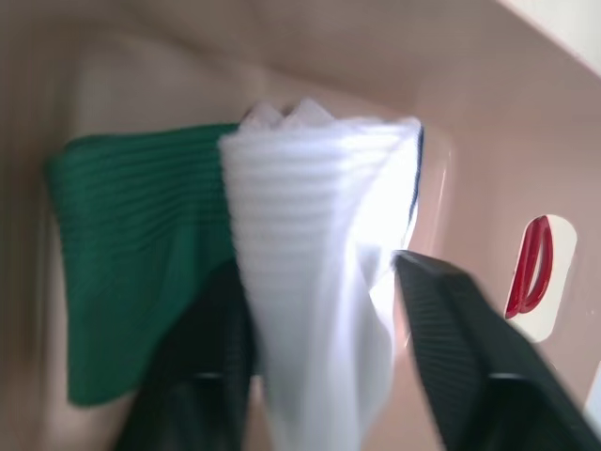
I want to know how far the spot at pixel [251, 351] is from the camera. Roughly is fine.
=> 7 centimetres.
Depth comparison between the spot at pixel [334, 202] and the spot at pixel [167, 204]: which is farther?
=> The spot at pixel [167, 204].
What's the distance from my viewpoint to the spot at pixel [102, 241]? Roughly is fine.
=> 9 centimetres.
